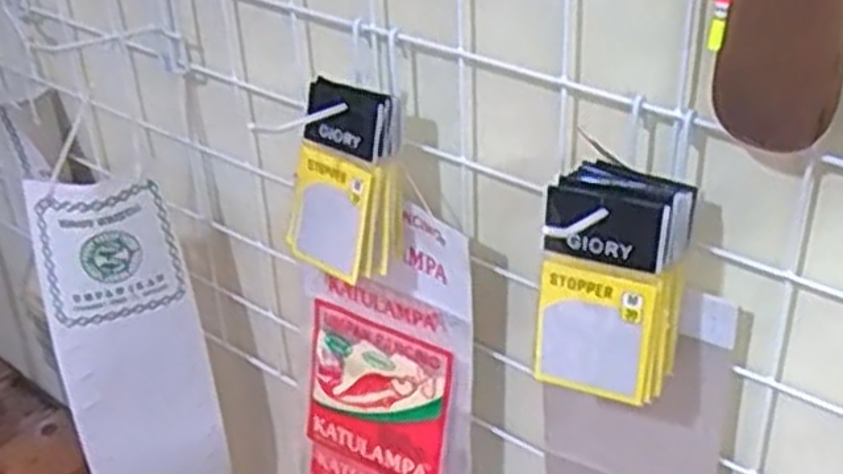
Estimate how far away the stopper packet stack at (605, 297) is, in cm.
43.4
